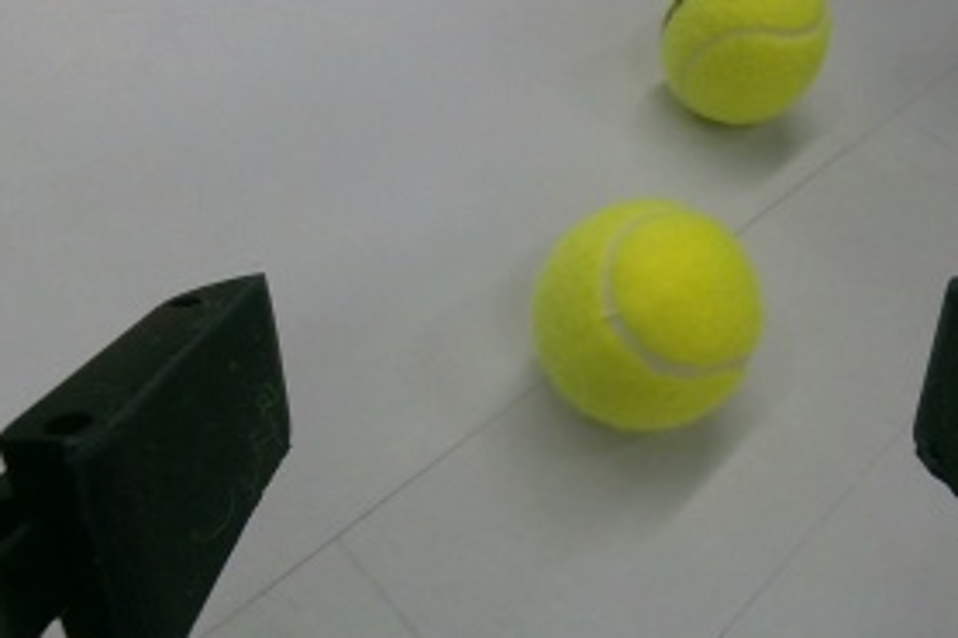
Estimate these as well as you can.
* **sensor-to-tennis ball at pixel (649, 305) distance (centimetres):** 19.0
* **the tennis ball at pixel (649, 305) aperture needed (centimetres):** 6.1
